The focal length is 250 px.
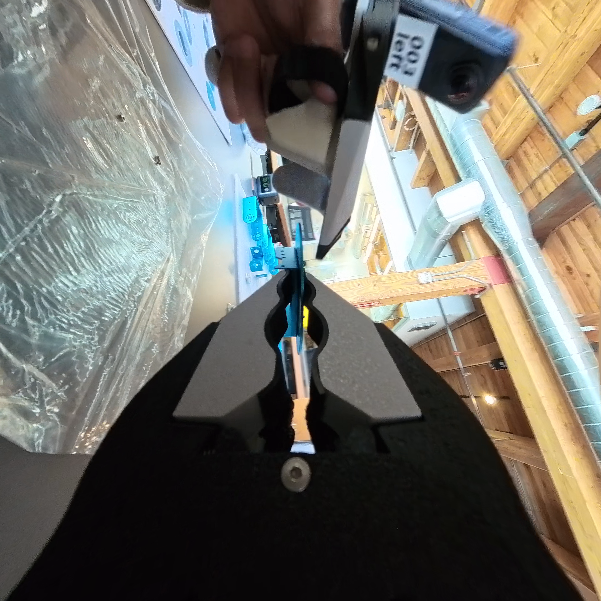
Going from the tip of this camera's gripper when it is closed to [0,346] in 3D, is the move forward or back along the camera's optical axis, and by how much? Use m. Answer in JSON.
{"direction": "back", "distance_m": 0.064}

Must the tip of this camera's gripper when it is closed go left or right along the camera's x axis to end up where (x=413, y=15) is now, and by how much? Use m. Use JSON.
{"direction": "right", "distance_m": 0.073}

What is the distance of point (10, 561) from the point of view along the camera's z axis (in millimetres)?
82

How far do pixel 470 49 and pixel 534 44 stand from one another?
4070mm

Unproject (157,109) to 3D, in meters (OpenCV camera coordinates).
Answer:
(-0.125, -0.167, 0.220)

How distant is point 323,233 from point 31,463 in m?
0.16

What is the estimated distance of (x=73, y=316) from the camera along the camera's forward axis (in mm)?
116

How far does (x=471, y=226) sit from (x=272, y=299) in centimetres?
351.9

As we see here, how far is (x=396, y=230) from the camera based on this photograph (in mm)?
4680

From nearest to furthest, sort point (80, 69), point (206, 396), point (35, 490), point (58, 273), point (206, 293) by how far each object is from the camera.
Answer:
point (206, 396)
point (35, 490)
point (58, 273)
point (80, 69)
point (206, 293)

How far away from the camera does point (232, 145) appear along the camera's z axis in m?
0.49

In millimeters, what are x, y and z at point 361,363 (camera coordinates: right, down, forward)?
(19, 20, 78)

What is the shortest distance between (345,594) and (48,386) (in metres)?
0.13

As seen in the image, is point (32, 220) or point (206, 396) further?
point (32, 220)

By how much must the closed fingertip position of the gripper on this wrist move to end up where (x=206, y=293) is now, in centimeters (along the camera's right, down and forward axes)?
(-9.9, 0.7, 11.6)

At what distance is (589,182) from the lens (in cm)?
174.3

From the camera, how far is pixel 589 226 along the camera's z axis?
228.8 centimetres

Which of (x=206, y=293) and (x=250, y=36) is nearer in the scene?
(x=250, y=36)

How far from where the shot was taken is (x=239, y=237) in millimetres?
426

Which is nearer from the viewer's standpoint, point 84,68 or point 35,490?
point 35,490

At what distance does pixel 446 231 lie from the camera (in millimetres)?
2943

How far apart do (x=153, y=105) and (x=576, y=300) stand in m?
3.65

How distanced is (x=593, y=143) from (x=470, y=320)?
8.707 ft

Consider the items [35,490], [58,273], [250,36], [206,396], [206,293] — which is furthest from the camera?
[206,293]

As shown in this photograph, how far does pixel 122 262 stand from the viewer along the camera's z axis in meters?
0.15

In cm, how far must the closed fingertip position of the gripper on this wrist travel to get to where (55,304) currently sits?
11.5

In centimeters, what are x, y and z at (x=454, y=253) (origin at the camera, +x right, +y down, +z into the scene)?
(227.5, -69.7, 372.8)
